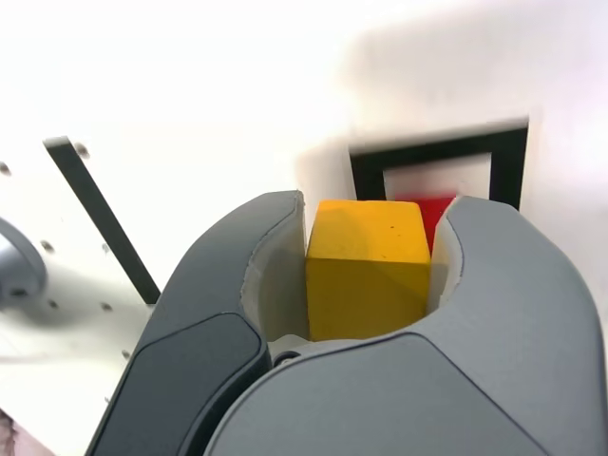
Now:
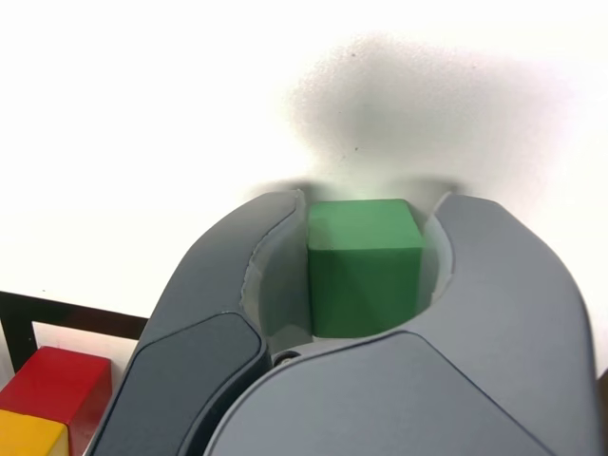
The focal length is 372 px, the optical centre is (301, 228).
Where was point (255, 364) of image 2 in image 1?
on the gripper
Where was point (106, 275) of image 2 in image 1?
[461, 89]
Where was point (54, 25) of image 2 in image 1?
out of view
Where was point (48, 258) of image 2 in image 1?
[403, 94]
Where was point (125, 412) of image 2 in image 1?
on the gripper
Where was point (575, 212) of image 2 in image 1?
out of view
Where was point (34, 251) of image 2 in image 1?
[390, 90]
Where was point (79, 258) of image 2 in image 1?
[434, 81]
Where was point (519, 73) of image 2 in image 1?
out of view
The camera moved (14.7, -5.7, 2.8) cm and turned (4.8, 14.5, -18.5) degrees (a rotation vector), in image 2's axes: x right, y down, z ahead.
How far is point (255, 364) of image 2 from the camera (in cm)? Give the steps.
In image 1: it moves with the camera, so can't triangulate
Estimated depth: about 6.7 cm
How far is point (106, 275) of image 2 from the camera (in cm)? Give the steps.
In image 1: (461, 89)
Lens distortion: small
With the camera's turn undone = (461, 89) rotated by (-4.8, -14.5, 18.5) degrees = (384, 170)
Shift in x = 384 - 106 = 278 px
Pixels from centre = 384 - 301 = 83 px
Depth = (focal length * move right - pixels from centre * move ahead) / shift = (372 * 14.7 - 83 * 2.8) / 278 = (5468.4 - 232.4) / 278 = 5236 / 278 = 18.8 cm
